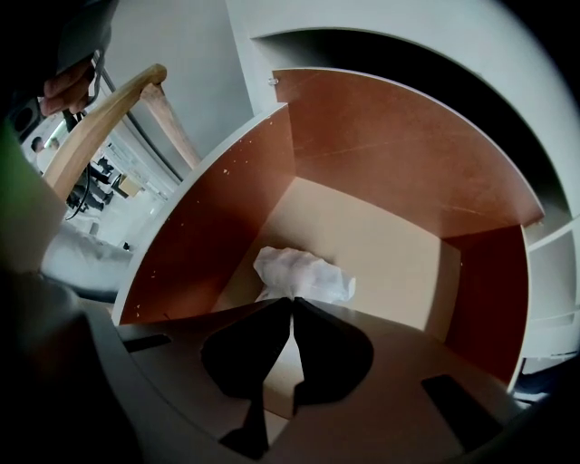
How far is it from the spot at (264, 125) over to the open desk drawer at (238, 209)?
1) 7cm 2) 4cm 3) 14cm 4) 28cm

1)

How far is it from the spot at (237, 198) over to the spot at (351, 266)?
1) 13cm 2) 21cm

1)

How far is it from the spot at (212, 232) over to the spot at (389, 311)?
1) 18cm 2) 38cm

1)

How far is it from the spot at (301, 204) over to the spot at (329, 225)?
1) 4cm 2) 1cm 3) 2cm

1)

